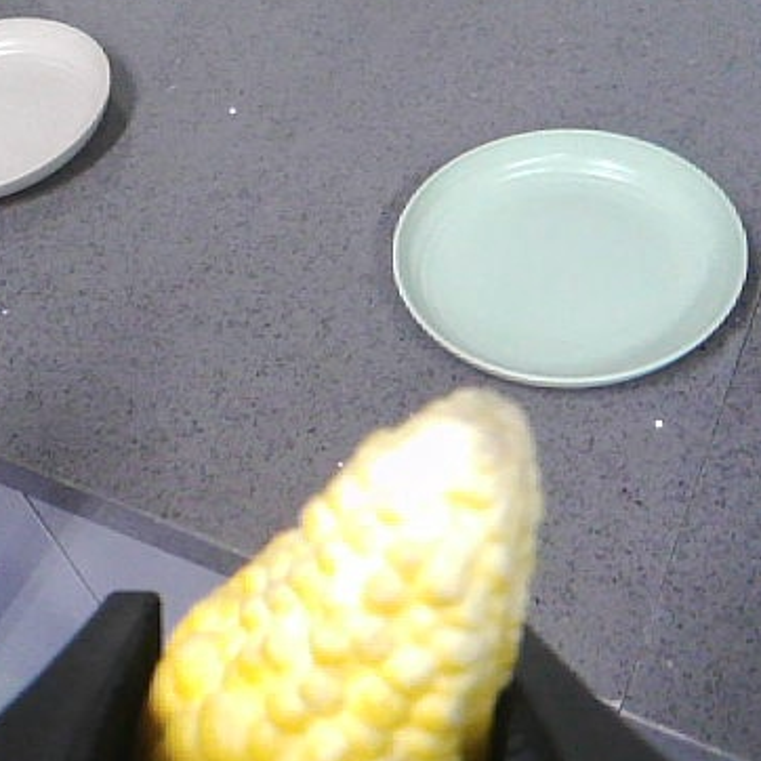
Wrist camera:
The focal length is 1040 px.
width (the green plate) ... 7.6 inches
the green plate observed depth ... 24.3 inches
